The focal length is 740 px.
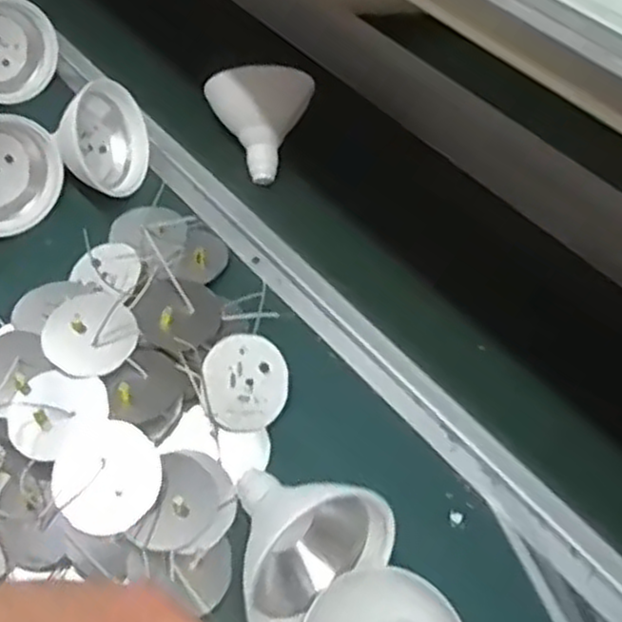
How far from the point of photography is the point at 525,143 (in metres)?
0.734

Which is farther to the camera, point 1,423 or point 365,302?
point 365,302

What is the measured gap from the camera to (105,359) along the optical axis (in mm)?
601

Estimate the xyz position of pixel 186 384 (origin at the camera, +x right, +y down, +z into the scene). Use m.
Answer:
(-0.102, 0.058, 0.615)

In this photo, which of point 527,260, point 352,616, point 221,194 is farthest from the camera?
point 221,194

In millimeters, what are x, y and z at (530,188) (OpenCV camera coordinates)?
(207, -117, 707)

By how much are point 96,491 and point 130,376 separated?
0.095m

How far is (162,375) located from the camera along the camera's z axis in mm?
620

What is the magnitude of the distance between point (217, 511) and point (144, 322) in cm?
16.2

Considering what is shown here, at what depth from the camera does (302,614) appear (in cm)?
54.1

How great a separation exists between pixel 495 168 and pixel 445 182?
0.060 metres

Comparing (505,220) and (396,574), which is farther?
(505,220)

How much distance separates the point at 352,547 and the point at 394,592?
4.7 cm

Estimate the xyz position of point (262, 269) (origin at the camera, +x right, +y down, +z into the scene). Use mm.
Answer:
(-46, -41, 715)

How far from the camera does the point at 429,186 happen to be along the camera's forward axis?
715 millimetres

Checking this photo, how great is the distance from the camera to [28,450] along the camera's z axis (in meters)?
0.563

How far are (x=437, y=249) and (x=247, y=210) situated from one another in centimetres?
19.7

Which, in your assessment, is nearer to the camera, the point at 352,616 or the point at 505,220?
the point at 352,616

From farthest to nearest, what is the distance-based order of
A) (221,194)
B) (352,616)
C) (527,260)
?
(221,194), (527,260), (352,616)

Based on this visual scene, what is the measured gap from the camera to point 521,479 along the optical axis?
2.053 feet

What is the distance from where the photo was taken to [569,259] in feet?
2.163

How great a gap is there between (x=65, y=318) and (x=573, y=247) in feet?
1.460

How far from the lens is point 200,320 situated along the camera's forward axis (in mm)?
650
